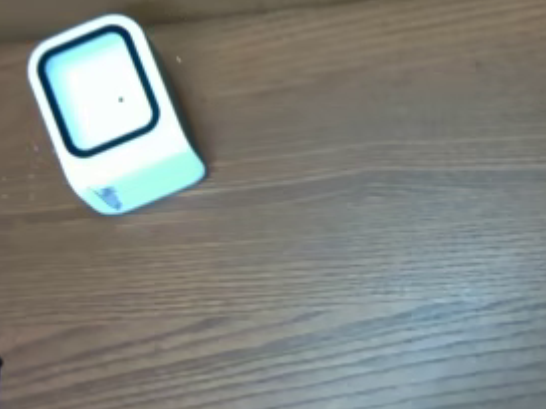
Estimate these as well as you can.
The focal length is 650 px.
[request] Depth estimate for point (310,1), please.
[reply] approx. 54 centimetres
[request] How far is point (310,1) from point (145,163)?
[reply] approx. 20 centimetres
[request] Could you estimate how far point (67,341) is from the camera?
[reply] approx. 51 centimetres
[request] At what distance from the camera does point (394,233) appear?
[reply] approx. 47 centimetres
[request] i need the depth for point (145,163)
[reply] approx. 47 centimetres
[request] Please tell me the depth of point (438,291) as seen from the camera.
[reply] approx. 45 centimetres
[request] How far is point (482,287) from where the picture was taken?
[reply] approx. 44 centimetres
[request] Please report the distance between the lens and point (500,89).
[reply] approx. 48 centimetres
